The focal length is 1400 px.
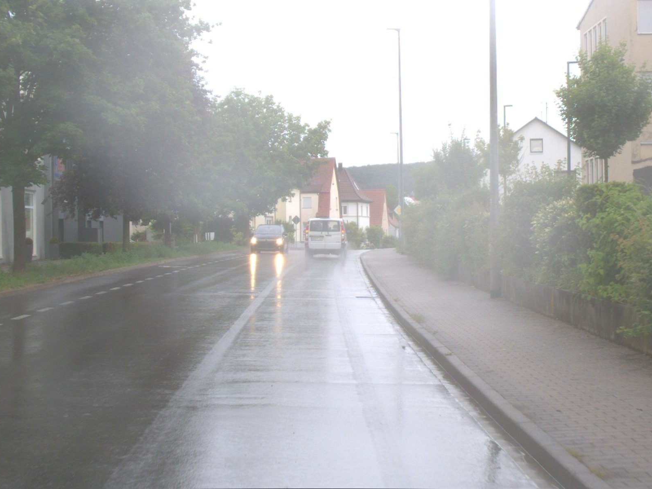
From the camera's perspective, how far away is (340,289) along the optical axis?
62.4 metres

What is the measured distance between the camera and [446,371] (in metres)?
14.9

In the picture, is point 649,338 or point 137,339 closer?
point 649,338

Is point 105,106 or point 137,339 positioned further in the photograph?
point 137,339

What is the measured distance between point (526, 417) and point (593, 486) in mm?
2822

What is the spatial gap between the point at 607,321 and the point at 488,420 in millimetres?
6228

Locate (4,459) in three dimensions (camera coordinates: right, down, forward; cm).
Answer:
(-208, 139, 903)

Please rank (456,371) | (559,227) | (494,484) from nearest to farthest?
(494,484) → (456,371) → (559,227)

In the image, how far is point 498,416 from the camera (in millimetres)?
11387

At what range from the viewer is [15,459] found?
9026 mm

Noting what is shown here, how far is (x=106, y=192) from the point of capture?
52503 millimetres

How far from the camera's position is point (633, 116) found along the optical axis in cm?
3140

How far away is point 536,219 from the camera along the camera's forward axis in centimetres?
2237

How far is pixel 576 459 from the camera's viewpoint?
340 inches

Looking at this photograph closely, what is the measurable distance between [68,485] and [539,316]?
1348 centimetres

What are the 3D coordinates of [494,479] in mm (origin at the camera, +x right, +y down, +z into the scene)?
(1025, 1418, 8525)

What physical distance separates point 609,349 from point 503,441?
5821 millimetres

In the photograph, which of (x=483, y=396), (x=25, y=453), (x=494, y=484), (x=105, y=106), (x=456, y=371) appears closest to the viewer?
(x=494, y=484)

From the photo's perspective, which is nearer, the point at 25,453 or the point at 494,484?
the point at 494,484

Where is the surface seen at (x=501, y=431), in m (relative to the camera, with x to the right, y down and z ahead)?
(1.32, 1.40, 10.55)

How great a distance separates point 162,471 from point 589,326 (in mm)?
10380

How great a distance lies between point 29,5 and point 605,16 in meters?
55.1

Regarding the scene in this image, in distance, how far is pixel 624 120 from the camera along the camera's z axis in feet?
103
